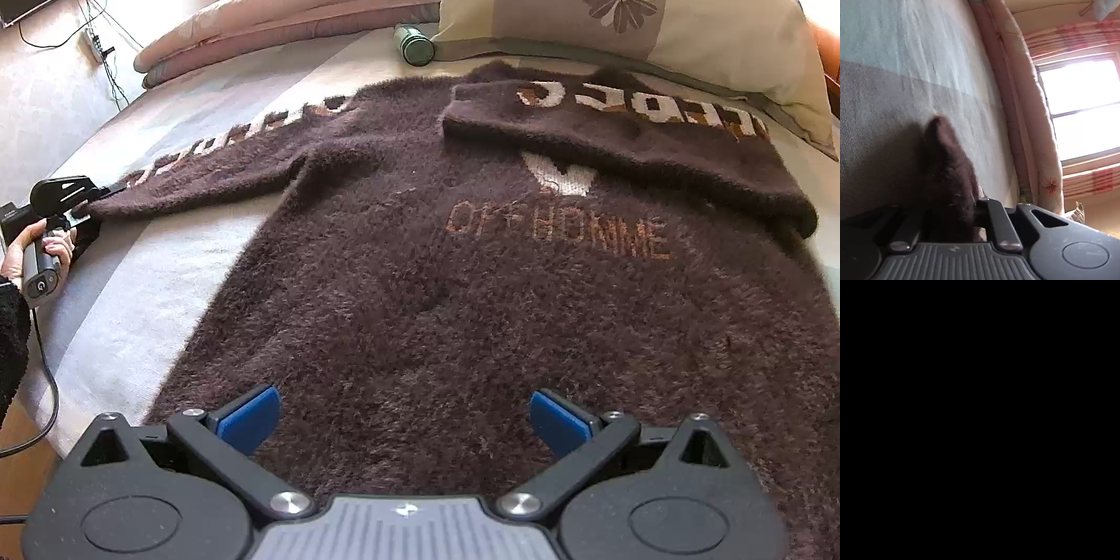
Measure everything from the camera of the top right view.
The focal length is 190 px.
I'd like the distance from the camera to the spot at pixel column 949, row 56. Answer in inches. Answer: Roughly 10 in from the viewpoint.
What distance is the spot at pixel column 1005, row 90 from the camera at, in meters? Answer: Around 0.77 m.
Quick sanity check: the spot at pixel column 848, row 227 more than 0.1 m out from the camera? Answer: No
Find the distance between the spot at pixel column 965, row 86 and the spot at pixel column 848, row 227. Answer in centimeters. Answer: Approximately 29 cm.
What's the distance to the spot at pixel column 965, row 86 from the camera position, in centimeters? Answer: It's about 31 cm away.
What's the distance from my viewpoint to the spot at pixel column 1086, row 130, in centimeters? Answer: Depth: 233 cm.
